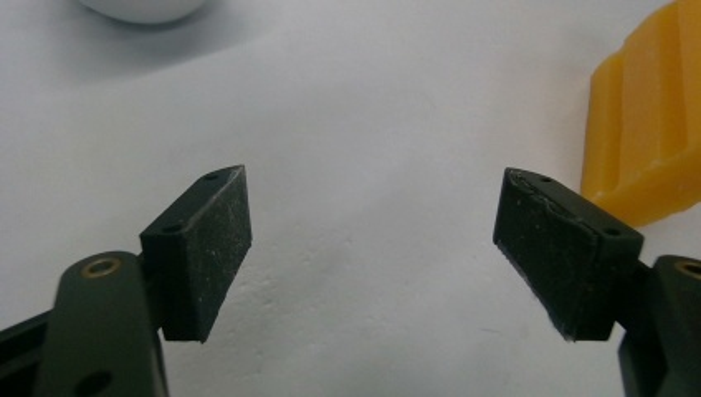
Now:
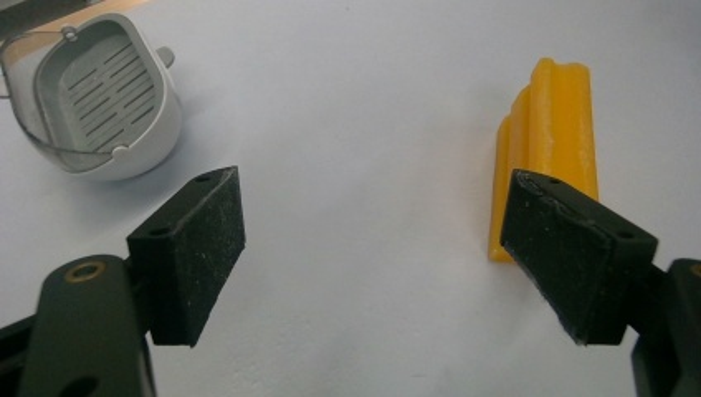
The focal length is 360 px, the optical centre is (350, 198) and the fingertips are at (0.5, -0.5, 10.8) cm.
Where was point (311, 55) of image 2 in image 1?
out of view
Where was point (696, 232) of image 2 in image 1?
out of view
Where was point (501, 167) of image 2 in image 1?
[596, 114]
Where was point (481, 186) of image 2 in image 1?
[571, 129]
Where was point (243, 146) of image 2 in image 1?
[286, 35]
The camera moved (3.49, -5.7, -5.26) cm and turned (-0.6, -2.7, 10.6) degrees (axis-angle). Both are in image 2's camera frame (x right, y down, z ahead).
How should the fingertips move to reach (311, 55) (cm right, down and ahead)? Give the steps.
Match in image 1: out of view, so can't triangulate
Depth ≈ 30.8 cm
Right of the camera = (x - centre x) × depth / focal length = (311 - 350) × 30.8 / 360 = -3.3 cm
Down from the camera = (y - centre y) × depth / focal length = (55 - 198) × 30.8 / 360 = -12.2 cm
From the fingertips = (right, down, depth) - fingertips = (-3.3, -12.2, 30.8) - (0.5, -0.5, 10.8) = (-3.8, -11.7, 20.0) cm
Between the fingers? no
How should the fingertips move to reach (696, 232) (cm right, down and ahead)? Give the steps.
Match in image 1: out of view, so can't triangulate
Depth ≈ 23.5 cm
Right of the camera ≈ 22.8 cm
Down from the camera ≈ 2.2 cm
From the fingertips = (right, down, depth) - fingertips = (22.8, 2.2, 23.5) - (0.5, -0.5, 10.8) = (22.3, 2.7, 12.7) cm
Between the fingers? no
